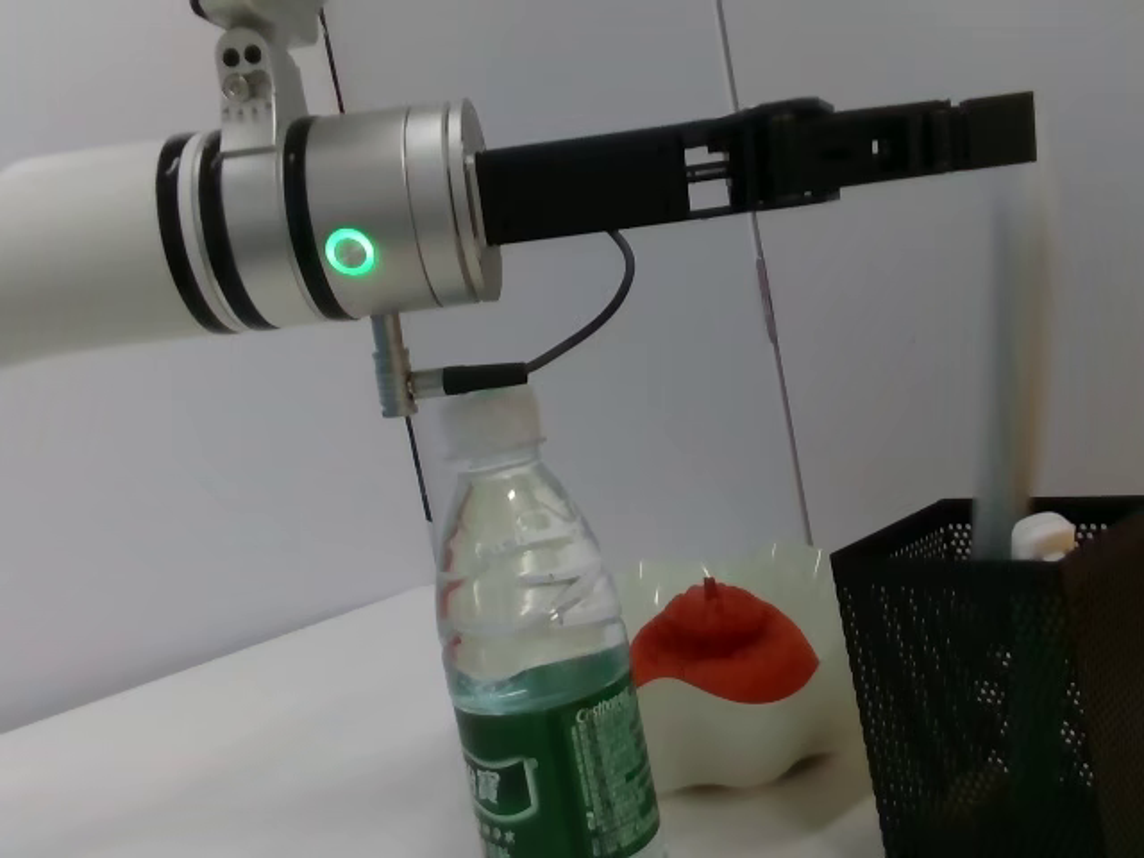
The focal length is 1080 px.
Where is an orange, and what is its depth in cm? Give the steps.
Position in the image: (724, 653)
Edge pixels: (644, 626), (815, 655)
Size in the image = √((815 − 644)² + (655 − 626)²) = 173 px
Actual size ≈ 7.3 cm
Depth = focal length × actual size / size in the image = 1080 × 7.3 / 173 = 45.6 cm
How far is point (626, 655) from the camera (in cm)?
34.6
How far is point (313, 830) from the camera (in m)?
0.471
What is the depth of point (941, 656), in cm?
31.0
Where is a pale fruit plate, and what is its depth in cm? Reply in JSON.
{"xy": [760, 760], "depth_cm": 40.6}
